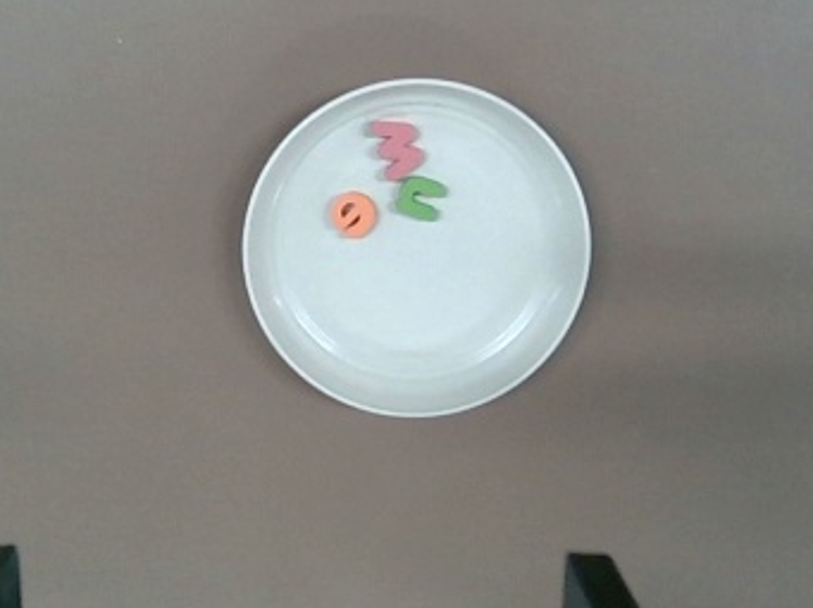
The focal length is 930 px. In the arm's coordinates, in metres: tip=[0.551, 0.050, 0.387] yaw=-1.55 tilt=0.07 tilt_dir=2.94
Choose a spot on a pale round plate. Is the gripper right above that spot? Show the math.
Pale round plate: pixel (416, 318)
Spot straight below the gripper: (345, 222)
Offset right in the picture: about 0.041 m
Offset up in the picture: about -0.059 m
Picture right, in the arm's axes = (cos(yaw), sin(yaw)) = (cos(-1.55), sin(-1.55)) = (0.021, -1.000)
Picture up, in the arm's axes = (-sin(yaw), cos(yaw)) = (1.000, 0.021)
Move = offset right * picture right + offset up * picture up = 0.041 * (0.021, -1.000) + (-0.059) * (1.000, 0.021) = (-0.058, -0.042) m
New position = tip + move = (0.551, 0.050) + (-0.058, -0.042) = (0.493, 0.008) m
Length of the move = sqrt((-0.058)^2 + (-0.042)^2) = 0.072 m
Lined up (within 0.02 m)? 0.072 >= 0.02, so no
